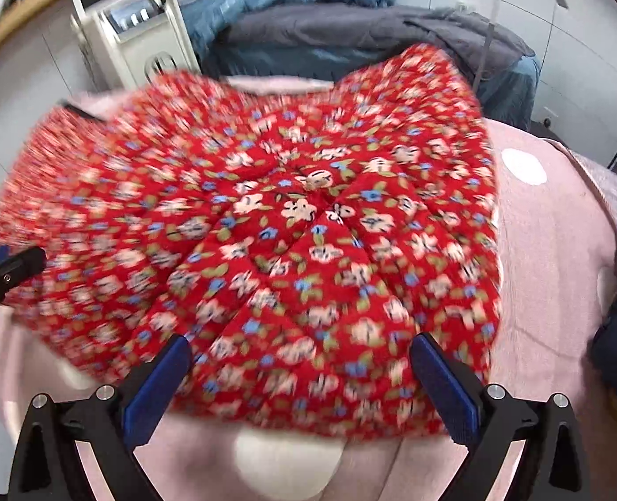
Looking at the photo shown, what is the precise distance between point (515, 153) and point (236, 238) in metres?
0.35

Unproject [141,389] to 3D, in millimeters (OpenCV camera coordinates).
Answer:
(-52, 43, 64)

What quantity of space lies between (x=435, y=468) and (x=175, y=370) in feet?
0.55

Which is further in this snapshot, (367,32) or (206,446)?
(367,32)

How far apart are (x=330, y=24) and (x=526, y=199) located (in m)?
0.79

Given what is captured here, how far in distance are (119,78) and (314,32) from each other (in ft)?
2.42

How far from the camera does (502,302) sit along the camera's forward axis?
0.17 m

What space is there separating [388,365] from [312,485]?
105 millimetres

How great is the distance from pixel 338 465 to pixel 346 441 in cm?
1.7

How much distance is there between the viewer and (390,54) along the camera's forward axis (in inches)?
22.41

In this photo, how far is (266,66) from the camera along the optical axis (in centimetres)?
93.0

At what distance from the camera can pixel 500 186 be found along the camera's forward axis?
233 mm

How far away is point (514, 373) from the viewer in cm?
14.1

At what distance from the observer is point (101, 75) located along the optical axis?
714mm

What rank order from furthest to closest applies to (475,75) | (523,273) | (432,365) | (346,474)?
(475,75) > (523,273) > (346,474) > (432,365)

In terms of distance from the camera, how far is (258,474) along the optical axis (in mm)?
129

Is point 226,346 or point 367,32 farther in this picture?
point 367,32

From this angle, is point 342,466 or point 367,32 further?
point 367,32

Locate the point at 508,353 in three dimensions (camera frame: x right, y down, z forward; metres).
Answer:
(0.150, 0.075, 0.150)

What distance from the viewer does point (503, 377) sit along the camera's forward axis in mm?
142

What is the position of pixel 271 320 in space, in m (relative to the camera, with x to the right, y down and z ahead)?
(-0.016, 0.030, 0.114)

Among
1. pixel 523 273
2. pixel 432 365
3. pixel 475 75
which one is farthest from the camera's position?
pixel 475 75

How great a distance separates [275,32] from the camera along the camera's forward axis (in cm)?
76.9
